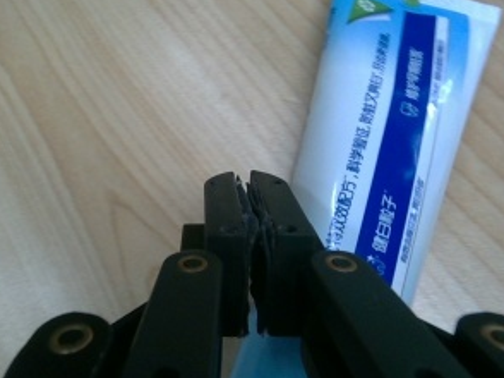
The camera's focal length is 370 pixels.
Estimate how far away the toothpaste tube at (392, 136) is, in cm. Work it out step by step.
True span ≈ 4.9 cm
Edges: (313, 111), (455, 156)
Span in pixels = √((455 − 313)² + (156 − 111)²) = 149 px
Depth = focal length × true span / span in pixels = 370 × 4.9 / 149 = 12.2 cm
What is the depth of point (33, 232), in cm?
13.5
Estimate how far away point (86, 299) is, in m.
0.127
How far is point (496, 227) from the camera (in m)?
0.119
